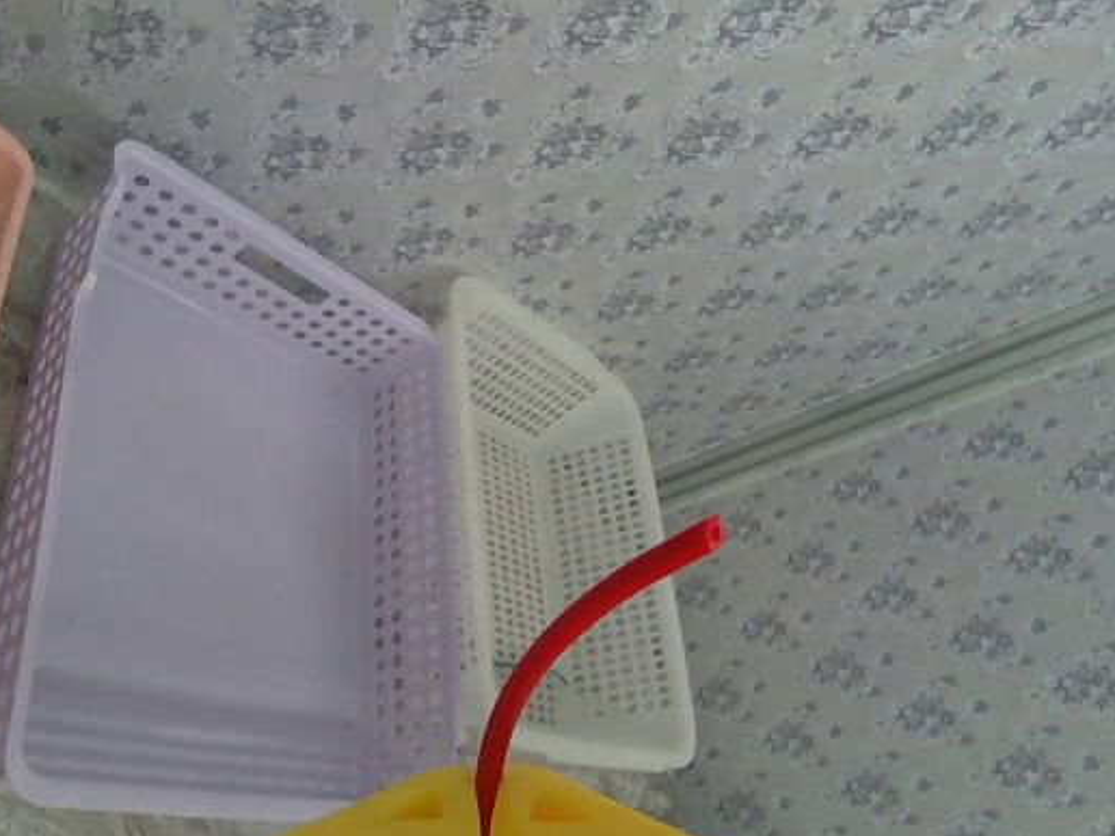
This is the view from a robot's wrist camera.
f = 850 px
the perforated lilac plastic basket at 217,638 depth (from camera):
483 mm
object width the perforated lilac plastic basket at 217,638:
254 mm
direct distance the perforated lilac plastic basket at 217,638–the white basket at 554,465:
413 mm
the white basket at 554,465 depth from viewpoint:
811 mm
